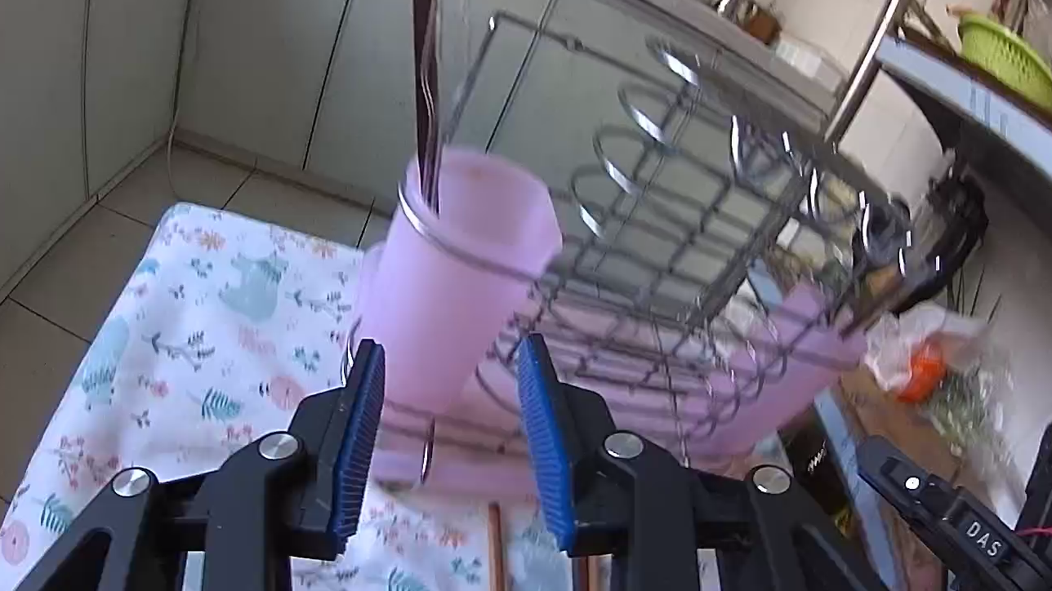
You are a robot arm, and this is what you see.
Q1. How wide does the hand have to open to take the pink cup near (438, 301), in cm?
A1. A grasp on the pink cup near (438, 301) requires a jaw opening of about 5.5 cm.

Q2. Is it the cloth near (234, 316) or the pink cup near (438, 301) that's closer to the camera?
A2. From the camera's viewpoint, the closer of the cloth near (234, 316) and the pink cup near (438, 301) is the pink cup.

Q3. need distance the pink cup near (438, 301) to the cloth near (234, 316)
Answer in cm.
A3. The estimated distance from the cloth near (234, 316) to the pink cup near (438, 301) is 16.7 cm.

